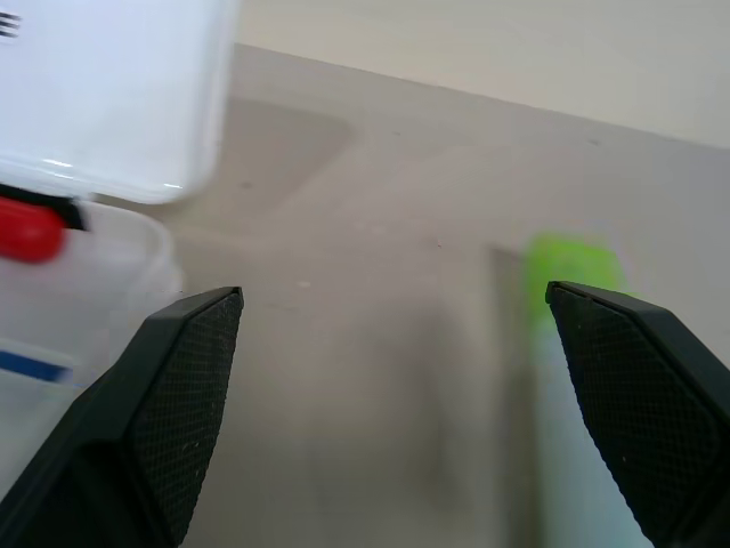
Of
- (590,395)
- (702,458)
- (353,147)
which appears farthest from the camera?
(353,147)

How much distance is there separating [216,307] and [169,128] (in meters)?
0.097

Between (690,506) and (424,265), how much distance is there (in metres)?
0.114

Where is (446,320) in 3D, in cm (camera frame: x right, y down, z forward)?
(2.8, 1.5, 14.8)

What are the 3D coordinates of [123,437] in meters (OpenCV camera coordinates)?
(-0.029, 0.020, 0.055)

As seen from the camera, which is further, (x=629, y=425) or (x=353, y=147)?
(x=353, y=147)

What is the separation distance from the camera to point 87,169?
0.157 meters

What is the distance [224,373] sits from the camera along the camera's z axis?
3.47 inches

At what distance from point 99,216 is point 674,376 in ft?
0.542

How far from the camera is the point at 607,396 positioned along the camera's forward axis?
7.8cm

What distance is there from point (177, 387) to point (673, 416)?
7.3 cm

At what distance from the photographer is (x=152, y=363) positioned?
6.4cm

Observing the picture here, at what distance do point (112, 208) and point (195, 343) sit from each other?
10.3 centimetres

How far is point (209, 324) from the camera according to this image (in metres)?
0.081

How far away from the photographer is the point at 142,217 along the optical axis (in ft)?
0.507

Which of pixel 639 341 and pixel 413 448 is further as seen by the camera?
pixel 413 448

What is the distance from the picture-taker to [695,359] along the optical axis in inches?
2.55

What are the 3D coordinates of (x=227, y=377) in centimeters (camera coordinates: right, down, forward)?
(-2.7, 2.1, 9.1)

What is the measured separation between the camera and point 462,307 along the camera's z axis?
0.152 meters

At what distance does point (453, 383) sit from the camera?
0.130 m

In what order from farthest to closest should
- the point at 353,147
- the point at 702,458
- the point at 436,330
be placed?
1. the point at 353,147
2. the point at 436,330
3. the point at 702,458

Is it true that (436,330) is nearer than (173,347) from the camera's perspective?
No
